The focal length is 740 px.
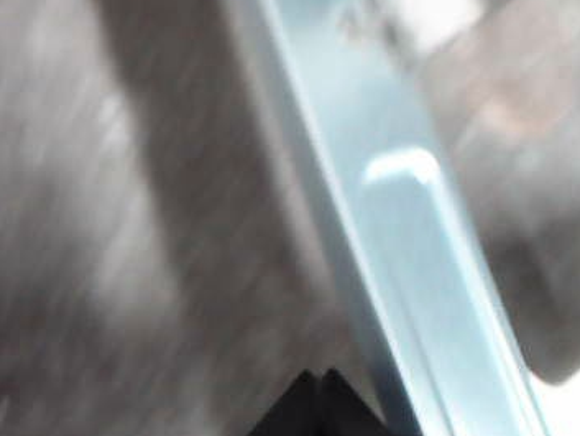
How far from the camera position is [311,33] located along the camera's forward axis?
11.9 cm

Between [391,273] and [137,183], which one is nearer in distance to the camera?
[391,273]

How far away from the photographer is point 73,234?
13.5 centimetres

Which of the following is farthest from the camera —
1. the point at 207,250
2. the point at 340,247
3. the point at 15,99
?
the point at 207,250

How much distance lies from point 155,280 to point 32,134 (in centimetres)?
3.5

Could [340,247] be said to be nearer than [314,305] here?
Yes

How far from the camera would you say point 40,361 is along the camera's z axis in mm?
126

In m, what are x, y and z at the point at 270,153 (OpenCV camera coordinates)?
(-0.005, -0.015, 0.172)

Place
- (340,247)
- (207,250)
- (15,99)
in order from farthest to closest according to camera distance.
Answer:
(207,250) > (15,99) > (340,247)

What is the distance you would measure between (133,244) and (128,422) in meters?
0.032

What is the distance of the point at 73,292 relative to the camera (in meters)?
0.133

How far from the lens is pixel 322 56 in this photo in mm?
119

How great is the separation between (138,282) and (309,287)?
1.74 inches

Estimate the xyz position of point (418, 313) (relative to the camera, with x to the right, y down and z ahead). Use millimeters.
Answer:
(20, 15, 115)

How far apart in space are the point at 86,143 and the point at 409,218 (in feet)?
0.205

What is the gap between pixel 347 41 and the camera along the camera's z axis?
0.409 ft

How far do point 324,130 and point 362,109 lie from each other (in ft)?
0.036

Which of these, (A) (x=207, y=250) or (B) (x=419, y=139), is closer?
(B) (x=419, y=139)

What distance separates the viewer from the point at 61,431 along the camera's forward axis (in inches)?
4.98

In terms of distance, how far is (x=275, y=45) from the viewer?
115 millimetres

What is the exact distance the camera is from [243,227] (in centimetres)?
16.2

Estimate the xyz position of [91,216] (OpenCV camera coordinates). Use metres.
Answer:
(-0.036, 0.000, 0.138)

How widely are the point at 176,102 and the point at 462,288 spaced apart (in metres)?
0.072
